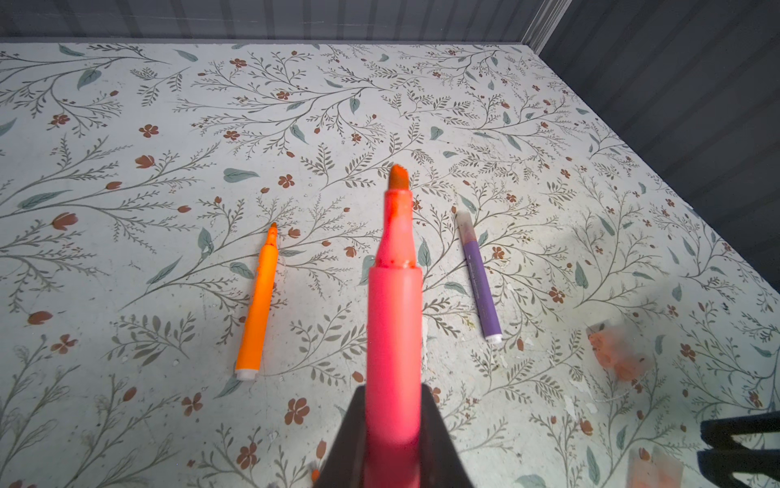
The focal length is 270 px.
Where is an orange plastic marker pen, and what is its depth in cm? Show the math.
Pixel: (257, 312)
Edge pixels: (245, 380), (276, 224)
Span in pixels = sqrt((276 - 245)^2 + (380 - 224)^2) = 159 px
Actual span: about 12.0 cm
Distance = focal length * actual span / span in pixels = 270 * 12.0 / 159 = 20.4 cm
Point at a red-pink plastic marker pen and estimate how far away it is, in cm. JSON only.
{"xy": [394, 330], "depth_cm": 6.9}
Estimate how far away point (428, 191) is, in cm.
33.1
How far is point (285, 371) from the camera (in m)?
0.206
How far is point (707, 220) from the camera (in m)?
0.485
